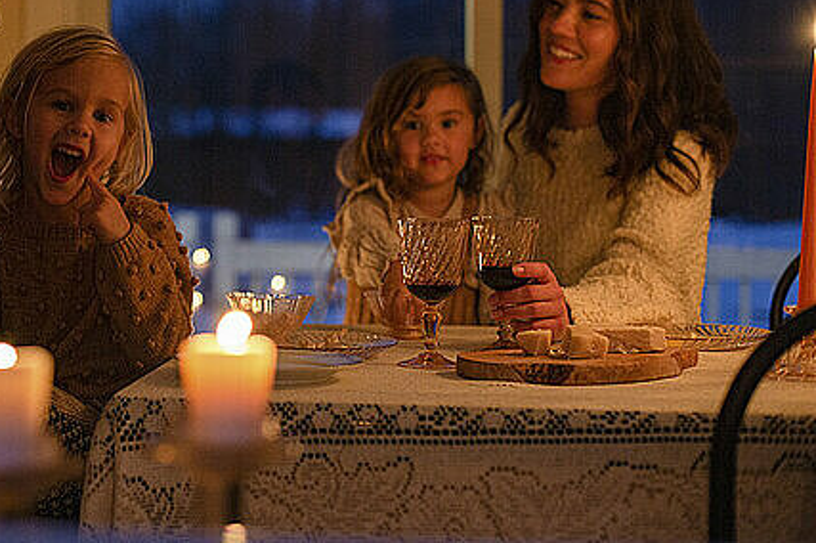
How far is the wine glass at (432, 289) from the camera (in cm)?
319.5
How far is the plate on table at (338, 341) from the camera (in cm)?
328.2
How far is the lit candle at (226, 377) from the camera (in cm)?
205.5
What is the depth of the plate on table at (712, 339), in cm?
334.1
